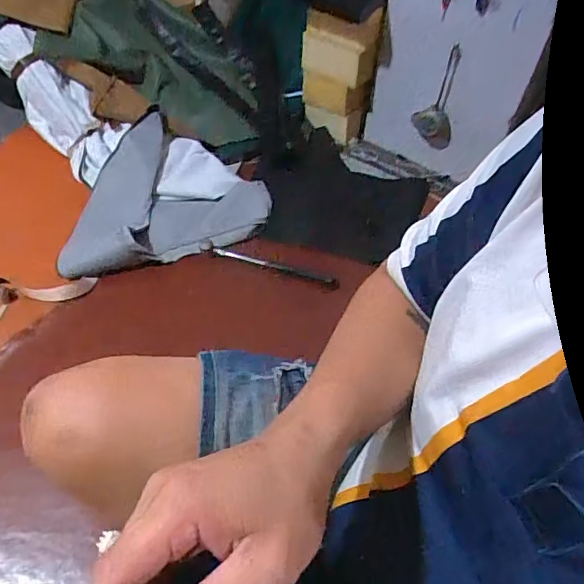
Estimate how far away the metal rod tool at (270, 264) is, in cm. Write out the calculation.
Opposite edges: (203, 246), (338, 284)
True size parallel to the image plane ≈ 27.8 cm
Apparent size = √((338 - 203)² + (284 - 246)²) = 140 px
Focal length ≈ 540 px
Depth = focal length · true size / apparent size = 540 · 27.8 / 140 = 107.2 cm
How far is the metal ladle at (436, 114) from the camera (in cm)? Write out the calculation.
Opposite edges: (453, 45), (440, 150)
True size parallel to the image plane ≈ 21.6 cm
Apparent size = √((453 - 440)² + (150 - 45)²) = 106 px
Depth = focal length · true size / apparent size = 540 · 21.6 / 106 = 110.0 cm
